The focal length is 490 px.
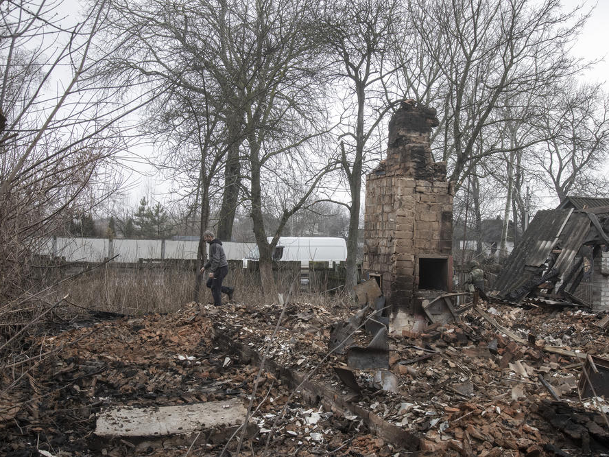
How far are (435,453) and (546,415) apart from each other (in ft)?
4.03

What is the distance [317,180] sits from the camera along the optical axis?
48.9ft

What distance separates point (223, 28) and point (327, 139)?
14.7ft

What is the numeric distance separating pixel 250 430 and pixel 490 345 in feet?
10.9

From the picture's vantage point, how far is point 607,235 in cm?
1116

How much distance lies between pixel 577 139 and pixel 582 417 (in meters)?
13.0

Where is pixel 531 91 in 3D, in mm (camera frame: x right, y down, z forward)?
(7231, -4364, 15525)

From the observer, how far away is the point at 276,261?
15.8 m

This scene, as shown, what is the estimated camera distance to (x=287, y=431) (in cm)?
491

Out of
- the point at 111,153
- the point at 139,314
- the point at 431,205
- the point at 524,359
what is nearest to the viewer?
the point at 111,153

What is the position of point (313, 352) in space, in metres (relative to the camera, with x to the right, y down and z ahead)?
(0.13, 1.67, 6.64)

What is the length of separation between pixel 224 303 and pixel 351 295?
346 centimetres

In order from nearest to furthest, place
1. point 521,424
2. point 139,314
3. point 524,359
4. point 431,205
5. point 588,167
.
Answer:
1. point 521,424
2. point 524,359
3. point 431,205
4. point 139,314
5. point 588,167

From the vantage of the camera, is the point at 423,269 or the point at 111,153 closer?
the point at 111,153

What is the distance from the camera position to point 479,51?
51.0ft

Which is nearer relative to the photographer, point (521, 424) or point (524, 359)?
point (521, 424)

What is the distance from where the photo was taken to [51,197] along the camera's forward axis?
3952 mm

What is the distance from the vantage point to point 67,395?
17.7 feet

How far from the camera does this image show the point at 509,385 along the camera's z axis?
517 centimetres

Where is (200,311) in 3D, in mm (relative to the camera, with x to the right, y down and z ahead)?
(-1911, 1523, 9122)

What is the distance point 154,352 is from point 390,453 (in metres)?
4.50

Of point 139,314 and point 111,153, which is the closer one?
point 111,153

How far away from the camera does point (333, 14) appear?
12977 millimetres
